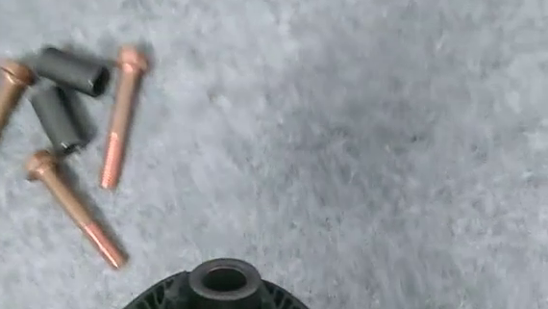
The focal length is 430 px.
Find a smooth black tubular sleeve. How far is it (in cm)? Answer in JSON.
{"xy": [81, 73], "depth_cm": 22.7}
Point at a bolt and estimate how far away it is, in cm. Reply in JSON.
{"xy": [16, 77], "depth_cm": 23.3}
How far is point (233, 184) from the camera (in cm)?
23.5
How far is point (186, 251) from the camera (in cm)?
23.5
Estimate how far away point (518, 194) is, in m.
0.224
